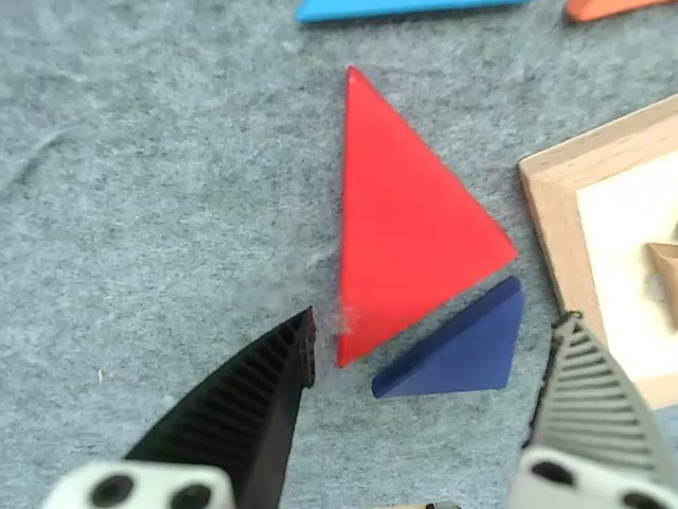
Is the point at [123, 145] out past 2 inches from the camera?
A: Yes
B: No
A
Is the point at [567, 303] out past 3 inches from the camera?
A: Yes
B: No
A
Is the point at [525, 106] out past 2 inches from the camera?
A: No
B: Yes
B
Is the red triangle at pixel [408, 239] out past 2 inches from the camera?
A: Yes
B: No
A
